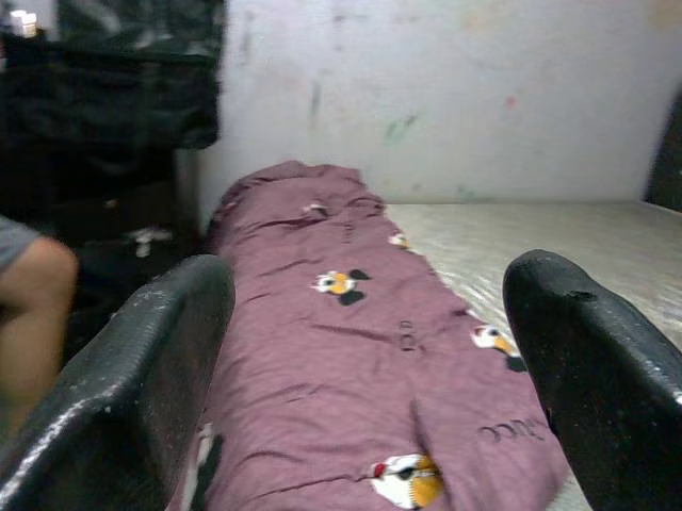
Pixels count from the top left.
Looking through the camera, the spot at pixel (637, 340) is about 63mm away.
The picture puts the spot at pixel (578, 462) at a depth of 74mm.
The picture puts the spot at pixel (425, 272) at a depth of 975mm.
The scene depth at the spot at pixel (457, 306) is 821mm.
